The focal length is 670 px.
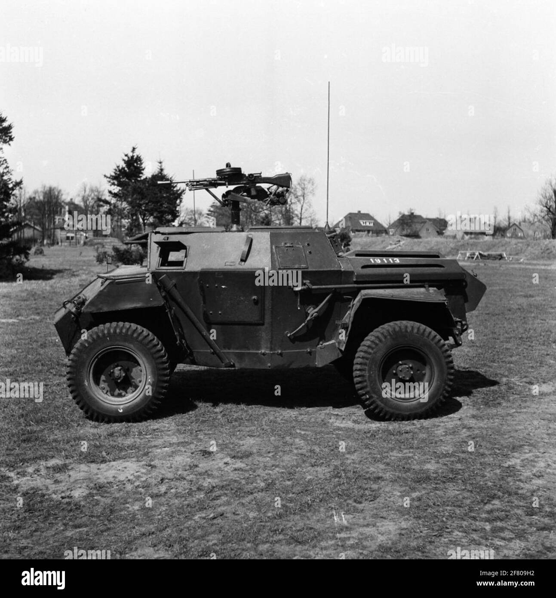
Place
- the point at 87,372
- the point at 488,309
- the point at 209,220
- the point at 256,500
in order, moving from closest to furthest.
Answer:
the point at 256,500
the point at 87,372
the point at 488,309
the point at 209,220

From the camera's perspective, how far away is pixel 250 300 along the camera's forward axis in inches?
281

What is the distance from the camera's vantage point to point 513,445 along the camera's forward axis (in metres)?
6.16

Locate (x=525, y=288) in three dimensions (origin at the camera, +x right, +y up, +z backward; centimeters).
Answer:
(851, 36, -2298)

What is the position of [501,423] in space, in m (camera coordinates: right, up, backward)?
(2.31, -1.29, -6.91)

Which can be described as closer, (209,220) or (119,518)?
(119,518)

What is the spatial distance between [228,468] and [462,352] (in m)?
6.37

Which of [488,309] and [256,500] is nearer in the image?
[256,500]

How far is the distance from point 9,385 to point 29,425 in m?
1.97

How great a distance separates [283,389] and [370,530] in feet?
13.5

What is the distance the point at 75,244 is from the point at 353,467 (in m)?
73.9

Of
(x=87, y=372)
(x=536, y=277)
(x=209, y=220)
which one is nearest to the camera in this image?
(x=87, y=372)

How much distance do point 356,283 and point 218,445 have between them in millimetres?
2297

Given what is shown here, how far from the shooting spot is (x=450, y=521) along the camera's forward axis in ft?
15.0

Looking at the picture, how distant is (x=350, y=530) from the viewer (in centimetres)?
444

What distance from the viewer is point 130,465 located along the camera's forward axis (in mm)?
5750

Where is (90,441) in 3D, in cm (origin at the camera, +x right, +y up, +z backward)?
(-177, -135, -633)

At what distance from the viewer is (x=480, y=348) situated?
36.9 feet

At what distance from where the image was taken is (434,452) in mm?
5977

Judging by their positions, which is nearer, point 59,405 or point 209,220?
point 59,405

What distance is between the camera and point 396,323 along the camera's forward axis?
7.04 meters

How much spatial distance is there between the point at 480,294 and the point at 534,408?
1.41 metres

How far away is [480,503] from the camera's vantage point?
15.9ft
